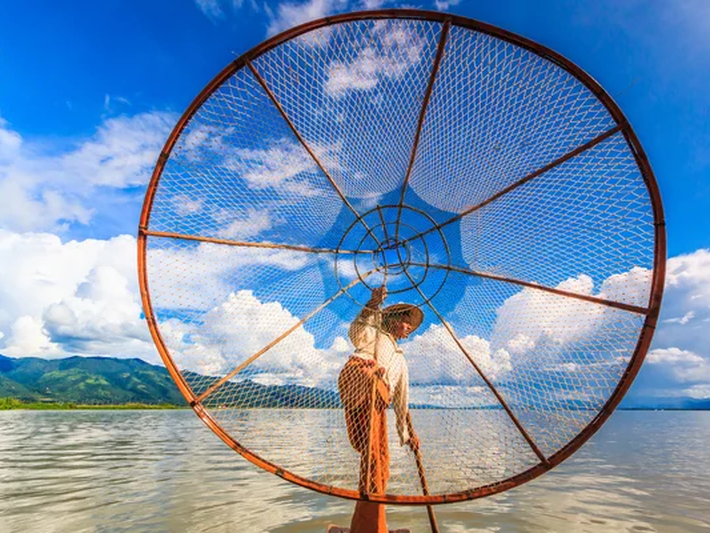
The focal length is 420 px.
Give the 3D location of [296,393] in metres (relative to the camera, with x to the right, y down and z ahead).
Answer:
(-0.49, 1.07, 3.55)

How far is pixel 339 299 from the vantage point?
3.88m

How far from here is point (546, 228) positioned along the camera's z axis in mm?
3373

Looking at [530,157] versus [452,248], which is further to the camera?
[452,248]

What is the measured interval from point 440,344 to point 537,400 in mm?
882

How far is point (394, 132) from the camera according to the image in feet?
11.4

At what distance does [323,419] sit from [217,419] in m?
0.93

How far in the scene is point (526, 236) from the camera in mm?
3481

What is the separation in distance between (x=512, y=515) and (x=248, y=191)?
6.87 metres

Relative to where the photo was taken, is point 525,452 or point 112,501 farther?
point 112,501

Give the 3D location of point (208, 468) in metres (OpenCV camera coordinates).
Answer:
(-3.90, 5.39, 11.39)

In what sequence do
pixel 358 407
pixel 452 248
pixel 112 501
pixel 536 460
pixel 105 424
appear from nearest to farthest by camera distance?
pixel 536 460 → pixel 358 407 → pixel 452 248 → pixel 112 501 → pixel 105 424

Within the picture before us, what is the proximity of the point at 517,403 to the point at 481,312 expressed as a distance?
80 cm

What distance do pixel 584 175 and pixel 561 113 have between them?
474 millimetres

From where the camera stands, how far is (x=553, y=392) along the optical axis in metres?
3.02

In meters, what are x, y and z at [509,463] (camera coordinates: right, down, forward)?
(1.05, 1.34, 2.83)

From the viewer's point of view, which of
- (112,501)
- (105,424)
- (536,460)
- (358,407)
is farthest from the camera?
(105,424)

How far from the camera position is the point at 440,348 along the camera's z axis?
3635 millimetres

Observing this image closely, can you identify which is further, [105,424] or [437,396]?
[105,424]

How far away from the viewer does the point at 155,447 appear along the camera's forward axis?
17.2 metres

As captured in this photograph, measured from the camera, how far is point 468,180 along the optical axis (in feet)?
11.6

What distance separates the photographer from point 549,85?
2762 mm

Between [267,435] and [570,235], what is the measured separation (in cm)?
276
